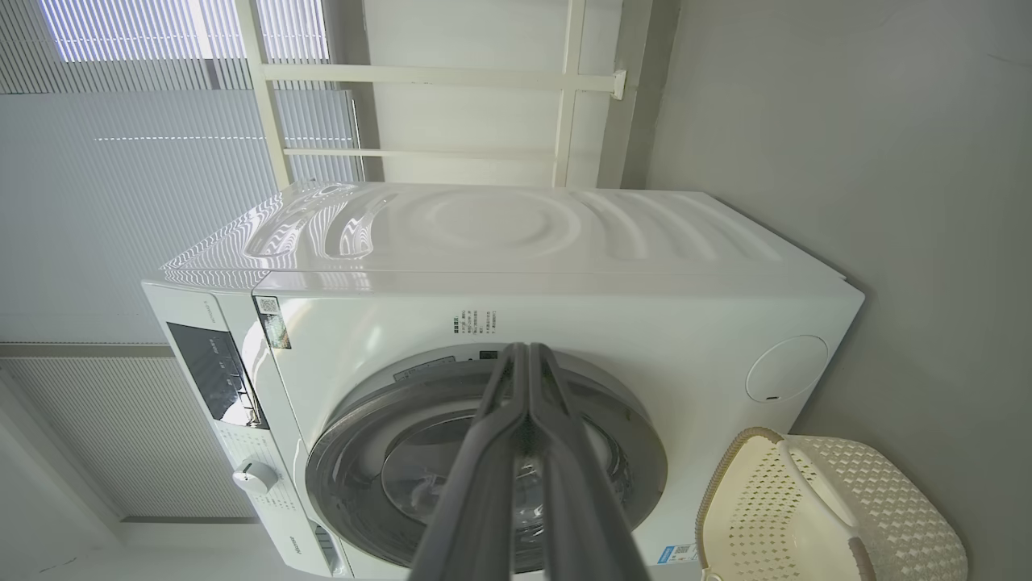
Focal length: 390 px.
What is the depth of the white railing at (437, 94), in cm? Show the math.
True span ~ 89.6 cm
Opposite edges: (255, 94), (622, 94)
Span in pixels = 622 - 255 = 367 px
Depth = focal length * true span / span in pixels = 390 * 89.6 / 367 = 95.2 cm
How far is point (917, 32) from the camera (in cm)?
37.4
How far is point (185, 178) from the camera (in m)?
1.102
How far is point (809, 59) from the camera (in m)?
0.524
